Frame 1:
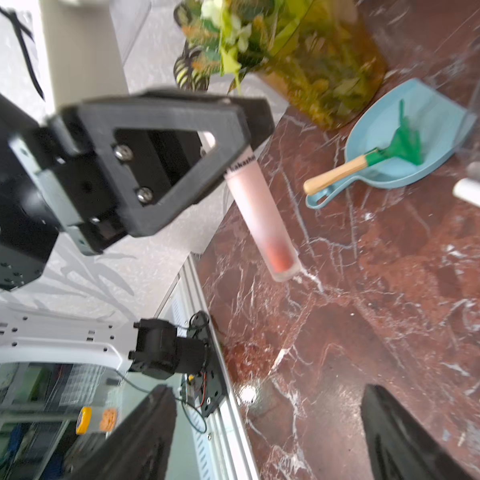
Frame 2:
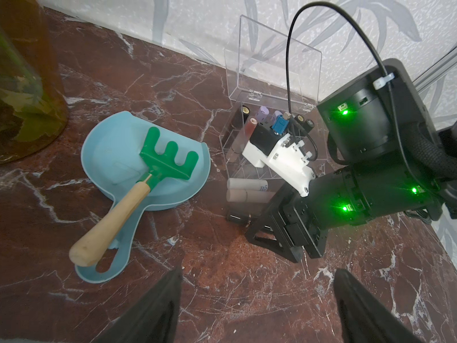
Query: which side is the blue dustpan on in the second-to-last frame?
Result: Right
